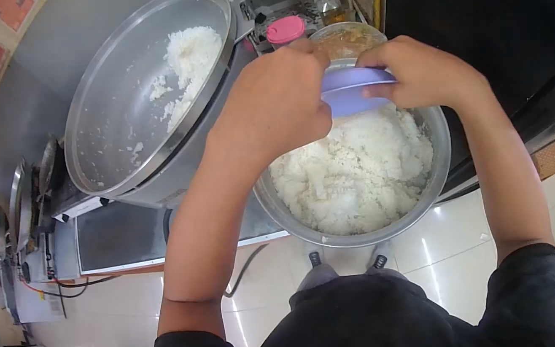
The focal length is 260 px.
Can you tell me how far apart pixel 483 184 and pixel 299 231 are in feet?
0.89

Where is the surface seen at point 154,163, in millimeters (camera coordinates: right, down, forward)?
(-182, -15, 350)

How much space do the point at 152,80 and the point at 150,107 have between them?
0.277 ft

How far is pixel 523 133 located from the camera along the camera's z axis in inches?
28.18

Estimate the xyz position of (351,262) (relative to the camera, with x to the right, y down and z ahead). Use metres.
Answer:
(0.409, 0.514, 1.387)

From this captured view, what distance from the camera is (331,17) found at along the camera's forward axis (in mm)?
658

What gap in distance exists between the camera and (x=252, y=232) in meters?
0.68

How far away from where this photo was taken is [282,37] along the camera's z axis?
635 mm

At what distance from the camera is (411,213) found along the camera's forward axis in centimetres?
35.4

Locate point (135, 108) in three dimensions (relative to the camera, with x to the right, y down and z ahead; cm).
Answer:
(-43.5, -18.7, 67.7)

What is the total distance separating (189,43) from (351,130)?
0.47m

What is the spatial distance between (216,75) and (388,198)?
35.8 centimetres

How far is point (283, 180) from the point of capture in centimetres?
50.3

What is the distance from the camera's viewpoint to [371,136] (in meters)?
0.42

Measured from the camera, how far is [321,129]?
0.695 ft

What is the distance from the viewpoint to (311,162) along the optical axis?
47.2cm
